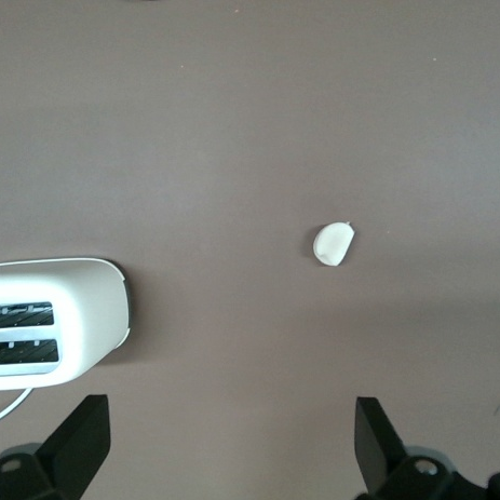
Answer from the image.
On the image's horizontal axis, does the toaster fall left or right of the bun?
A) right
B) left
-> B
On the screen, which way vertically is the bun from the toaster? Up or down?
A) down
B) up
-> B
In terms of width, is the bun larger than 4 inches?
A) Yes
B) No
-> B
